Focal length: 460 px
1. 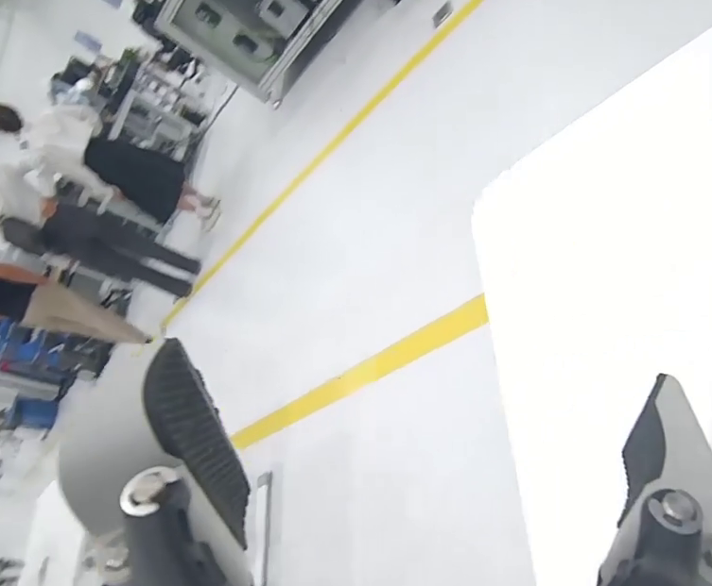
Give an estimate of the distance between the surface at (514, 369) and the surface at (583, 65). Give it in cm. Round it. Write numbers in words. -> One hundred thirty-three centimetres.
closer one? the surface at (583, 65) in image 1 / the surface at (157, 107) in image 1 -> The surface at (583, 65) in image 1.
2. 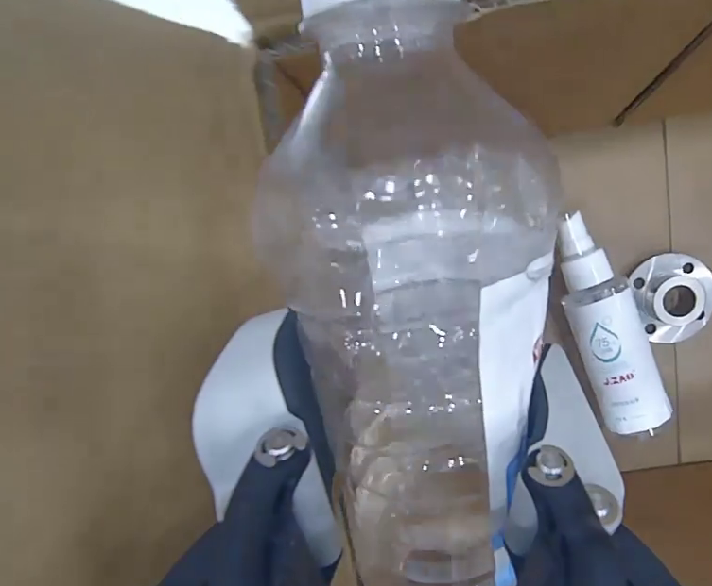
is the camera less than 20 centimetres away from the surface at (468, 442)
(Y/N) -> Y.
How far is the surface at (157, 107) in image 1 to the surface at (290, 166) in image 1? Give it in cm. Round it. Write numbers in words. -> Two hundred seventy centimetres.
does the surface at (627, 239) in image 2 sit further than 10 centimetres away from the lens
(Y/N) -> Y.
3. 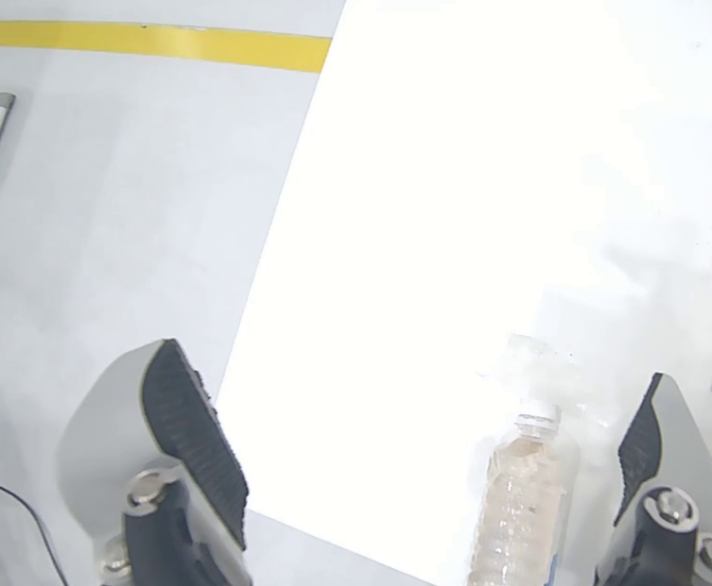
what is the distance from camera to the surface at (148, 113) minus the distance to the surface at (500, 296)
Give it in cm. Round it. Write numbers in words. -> One hundred three centimetres.
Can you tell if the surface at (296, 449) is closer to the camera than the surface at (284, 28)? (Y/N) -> Y.
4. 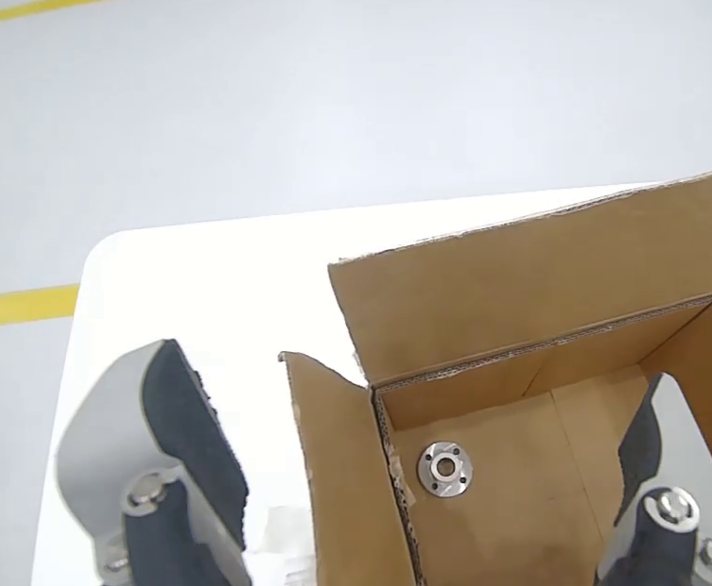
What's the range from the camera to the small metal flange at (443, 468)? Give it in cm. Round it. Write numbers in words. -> Forty-four centimetres.
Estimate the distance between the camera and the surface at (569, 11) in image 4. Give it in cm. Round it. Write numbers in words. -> One hundred seventy-three centimetres.
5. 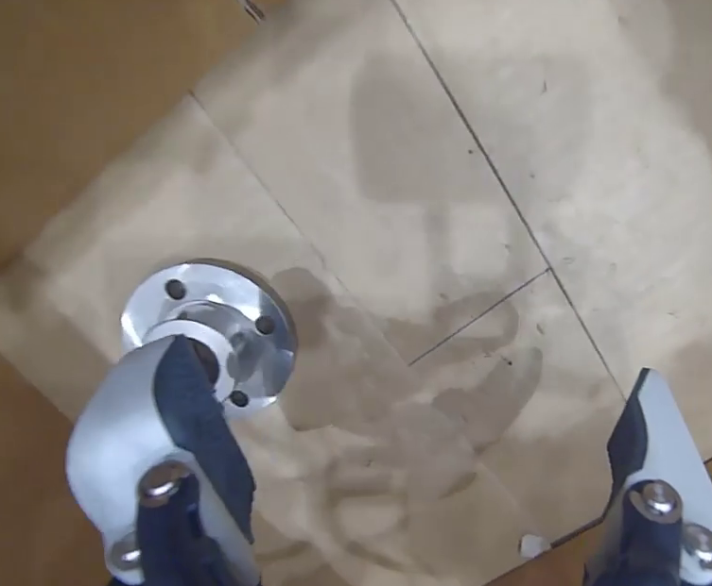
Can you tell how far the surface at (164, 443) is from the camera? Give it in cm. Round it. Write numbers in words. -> Eight centimetres.
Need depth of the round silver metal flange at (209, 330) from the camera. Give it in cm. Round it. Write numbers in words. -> Fourteen centimetres.
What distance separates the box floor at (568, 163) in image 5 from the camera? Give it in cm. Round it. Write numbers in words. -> Fourteen centimetres.
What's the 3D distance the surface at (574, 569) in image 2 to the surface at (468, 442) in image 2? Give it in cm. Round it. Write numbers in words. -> Four centimetres.
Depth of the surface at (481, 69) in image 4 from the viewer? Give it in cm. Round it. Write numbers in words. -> One hundred sixty-two centimetres.
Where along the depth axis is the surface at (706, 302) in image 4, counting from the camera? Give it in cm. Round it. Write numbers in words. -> Thirty-three centimetres.
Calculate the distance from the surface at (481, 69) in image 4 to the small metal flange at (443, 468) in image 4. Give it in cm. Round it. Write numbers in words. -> One hundred fifty-six centimetres.
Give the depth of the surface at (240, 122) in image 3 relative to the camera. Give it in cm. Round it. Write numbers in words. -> One hundred twenty-nine centimetres.
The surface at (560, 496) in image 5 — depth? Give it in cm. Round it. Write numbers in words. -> Seventeen centimetres.
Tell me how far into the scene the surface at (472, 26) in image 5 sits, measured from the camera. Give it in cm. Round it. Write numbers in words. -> Fourteen centimetres.
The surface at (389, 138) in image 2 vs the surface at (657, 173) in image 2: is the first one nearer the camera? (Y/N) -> Y.
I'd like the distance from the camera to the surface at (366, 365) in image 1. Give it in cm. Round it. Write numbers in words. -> One hundred sixty-one centimetres.
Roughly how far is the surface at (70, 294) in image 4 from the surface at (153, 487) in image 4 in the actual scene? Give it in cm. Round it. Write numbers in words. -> One hundred fifty-one centimetres.
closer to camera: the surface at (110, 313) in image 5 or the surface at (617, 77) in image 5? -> The surface at (617, 77) in image 5.
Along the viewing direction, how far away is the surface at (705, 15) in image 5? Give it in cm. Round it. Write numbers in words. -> Thirteen centimetres.
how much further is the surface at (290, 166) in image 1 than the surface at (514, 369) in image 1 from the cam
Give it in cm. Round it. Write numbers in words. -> Two hundred forty-five centimetres.
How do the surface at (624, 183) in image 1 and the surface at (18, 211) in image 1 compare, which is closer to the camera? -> The surface at (624, 183) in image 1.
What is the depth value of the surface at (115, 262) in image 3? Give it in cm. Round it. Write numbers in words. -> One hundred thirty-three centimetres.
